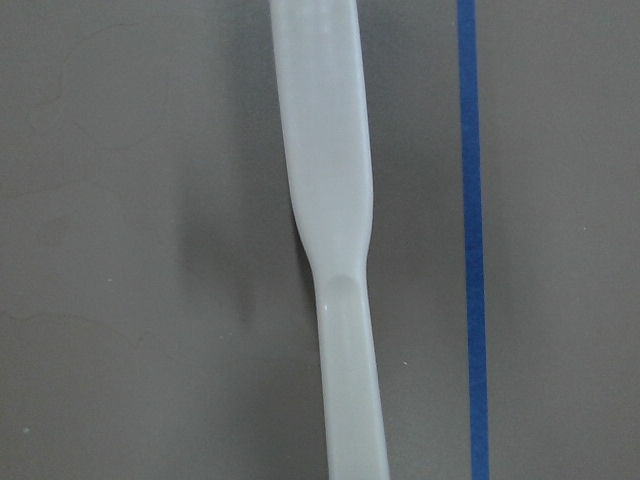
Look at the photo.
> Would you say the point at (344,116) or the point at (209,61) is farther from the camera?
the point at (209,61)
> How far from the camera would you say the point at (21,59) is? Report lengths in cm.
26 cm
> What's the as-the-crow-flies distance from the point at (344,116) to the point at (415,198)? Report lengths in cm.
7 cm
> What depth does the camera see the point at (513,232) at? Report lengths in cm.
26 cm
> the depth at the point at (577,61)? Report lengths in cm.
26 cm
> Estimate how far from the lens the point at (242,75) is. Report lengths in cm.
26 cm
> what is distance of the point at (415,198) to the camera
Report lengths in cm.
26 cm
